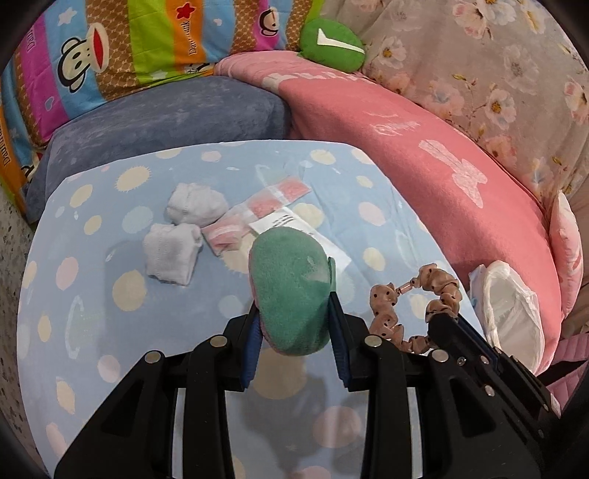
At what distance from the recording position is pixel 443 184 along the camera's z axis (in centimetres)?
39.1

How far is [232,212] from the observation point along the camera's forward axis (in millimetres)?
264

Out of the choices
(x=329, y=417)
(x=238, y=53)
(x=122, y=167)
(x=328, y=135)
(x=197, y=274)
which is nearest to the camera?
(x=329, y=417)

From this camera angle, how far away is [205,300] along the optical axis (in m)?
0.21

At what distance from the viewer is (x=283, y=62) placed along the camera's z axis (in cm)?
70.1

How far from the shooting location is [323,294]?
108 millimetres

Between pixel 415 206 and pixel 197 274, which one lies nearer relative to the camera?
pixel 197 274

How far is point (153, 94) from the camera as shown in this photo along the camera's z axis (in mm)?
525

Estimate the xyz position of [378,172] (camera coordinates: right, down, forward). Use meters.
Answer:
(0.166, -0.134, 0.418)

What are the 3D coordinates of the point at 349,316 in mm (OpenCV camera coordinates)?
(25, 35, 95)

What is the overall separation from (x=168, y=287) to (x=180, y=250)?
46 millimetres

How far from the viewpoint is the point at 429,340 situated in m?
0.12

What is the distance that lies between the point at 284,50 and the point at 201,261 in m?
1.09

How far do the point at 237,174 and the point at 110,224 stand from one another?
0.20 meters

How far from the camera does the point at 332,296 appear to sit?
0.11 m

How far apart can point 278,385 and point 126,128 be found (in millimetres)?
563

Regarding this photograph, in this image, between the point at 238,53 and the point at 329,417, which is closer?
the point at 329,417
